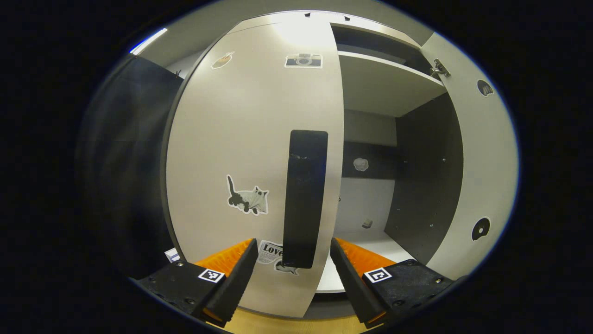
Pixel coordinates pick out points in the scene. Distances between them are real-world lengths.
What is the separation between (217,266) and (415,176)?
0.451 m

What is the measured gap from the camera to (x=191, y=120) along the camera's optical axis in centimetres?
17.1

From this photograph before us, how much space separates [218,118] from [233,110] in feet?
0.079

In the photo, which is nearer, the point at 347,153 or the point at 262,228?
the point at 262,228

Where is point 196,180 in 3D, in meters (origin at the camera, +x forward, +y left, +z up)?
(0.170, 0.136, -0.019)

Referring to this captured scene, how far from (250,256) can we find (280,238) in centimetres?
4.8

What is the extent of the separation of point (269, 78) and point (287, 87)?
0.033 metres

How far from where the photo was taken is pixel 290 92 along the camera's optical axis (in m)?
0.155

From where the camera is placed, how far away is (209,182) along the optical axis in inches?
6.58

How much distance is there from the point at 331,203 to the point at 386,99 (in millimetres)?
351

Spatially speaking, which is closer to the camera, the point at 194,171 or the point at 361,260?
the point at 361,260

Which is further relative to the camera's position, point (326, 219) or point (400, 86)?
point (400, 86)

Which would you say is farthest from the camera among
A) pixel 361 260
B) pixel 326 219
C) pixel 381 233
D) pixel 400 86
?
pixel 381 233

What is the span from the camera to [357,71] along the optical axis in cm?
20.8

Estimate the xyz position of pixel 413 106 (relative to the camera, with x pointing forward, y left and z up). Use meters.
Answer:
(0.281, -0.328, 0.196)

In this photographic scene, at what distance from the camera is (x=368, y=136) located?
45.2 centimetres

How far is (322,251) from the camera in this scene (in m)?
0.151

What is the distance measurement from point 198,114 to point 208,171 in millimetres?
100

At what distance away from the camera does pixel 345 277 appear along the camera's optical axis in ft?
0.263

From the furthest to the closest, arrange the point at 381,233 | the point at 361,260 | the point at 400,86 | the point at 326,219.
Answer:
the point at 381,233, the point at 400,86, the point at 326,219, the point at 361,260

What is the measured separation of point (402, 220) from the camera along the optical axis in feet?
1.091

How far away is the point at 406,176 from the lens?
355mm

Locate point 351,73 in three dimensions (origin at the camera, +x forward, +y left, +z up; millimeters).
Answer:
(221, -110, 214)
